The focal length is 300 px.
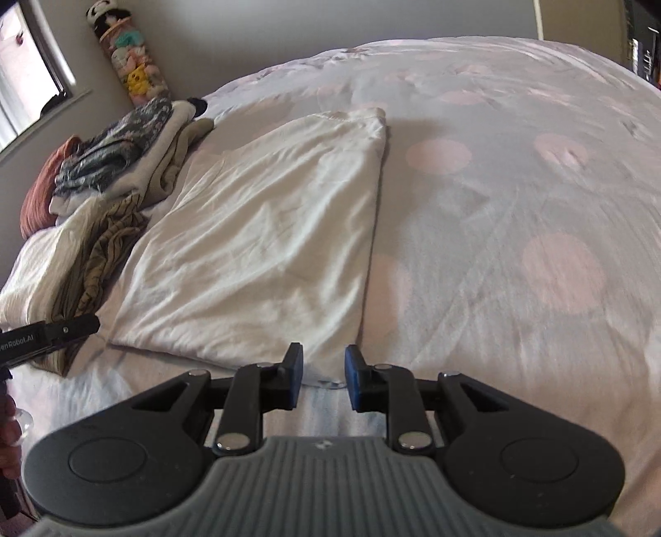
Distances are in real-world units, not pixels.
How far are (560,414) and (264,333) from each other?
0.622ft

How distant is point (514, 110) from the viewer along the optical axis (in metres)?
0.311

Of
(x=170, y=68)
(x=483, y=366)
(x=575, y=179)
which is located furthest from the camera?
(x=170, y=68)

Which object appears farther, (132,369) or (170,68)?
(170,68)

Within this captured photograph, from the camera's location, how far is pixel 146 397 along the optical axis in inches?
2.68

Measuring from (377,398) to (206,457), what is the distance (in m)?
0.056

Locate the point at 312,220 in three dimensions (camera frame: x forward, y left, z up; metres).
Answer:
(0.246, 0.011, 0.045)

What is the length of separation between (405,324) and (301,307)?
0.069 meters

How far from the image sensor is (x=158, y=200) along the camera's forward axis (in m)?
0.415

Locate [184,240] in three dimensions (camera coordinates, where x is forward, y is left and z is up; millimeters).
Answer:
(277, 137, 36)

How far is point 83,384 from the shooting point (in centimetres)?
23.0

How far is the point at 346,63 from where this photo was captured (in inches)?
26.85

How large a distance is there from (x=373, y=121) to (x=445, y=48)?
22.88 inches

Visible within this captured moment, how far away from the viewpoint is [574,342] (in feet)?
0.449

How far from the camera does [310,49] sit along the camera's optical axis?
1.460 metres

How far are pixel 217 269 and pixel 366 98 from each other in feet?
1.260

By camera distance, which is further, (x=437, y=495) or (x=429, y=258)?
(x=429, y=258)

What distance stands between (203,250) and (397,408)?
9.32 inches

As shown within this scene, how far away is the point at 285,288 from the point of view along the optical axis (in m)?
0.214

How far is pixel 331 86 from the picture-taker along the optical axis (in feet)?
1.781

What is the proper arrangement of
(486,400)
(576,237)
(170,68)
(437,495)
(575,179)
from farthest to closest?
(170,68)
(575,179)
(576,237)
(486,400)
(437,495)

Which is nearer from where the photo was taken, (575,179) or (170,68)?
(575,179)

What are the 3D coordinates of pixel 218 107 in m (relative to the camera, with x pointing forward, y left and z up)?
(0.730, 0.298, 0.475)
